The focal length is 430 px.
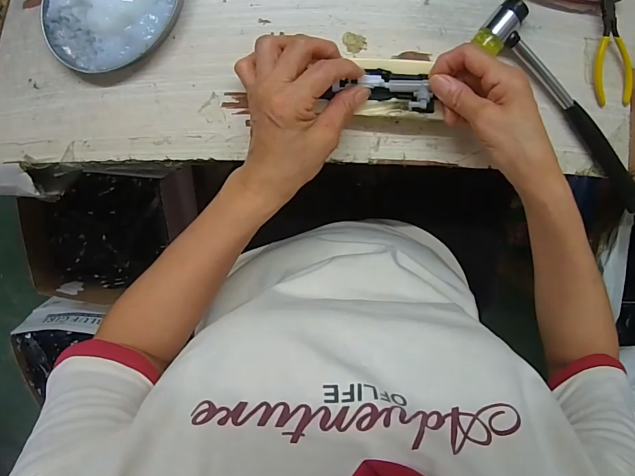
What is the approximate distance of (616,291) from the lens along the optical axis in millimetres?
453

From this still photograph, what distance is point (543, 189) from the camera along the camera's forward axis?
0.252m

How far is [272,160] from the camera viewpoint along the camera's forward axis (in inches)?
10.86

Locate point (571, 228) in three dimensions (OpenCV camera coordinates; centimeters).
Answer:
(18.3, -0.4, 26.5)

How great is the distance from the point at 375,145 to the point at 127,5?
23.8 centimetres

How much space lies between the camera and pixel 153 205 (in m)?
0.790

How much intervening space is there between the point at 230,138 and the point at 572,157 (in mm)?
306

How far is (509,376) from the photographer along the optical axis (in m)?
0.244

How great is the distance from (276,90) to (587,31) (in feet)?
0.991

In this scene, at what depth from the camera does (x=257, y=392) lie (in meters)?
0.211

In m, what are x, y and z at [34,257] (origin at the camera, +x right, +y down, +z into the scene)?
(-0.661, 0.055, 0.834)

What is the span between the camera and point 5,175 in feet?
1.152

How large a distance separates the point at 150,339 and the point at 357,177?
356 mm

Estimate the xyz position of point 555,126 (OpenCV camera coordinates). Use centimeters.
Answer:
(21.3, -9.4, 32.3)

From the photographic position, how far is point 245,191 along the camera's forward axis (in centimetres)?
29.3

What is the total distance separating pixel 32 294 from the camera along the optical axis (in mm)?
1089
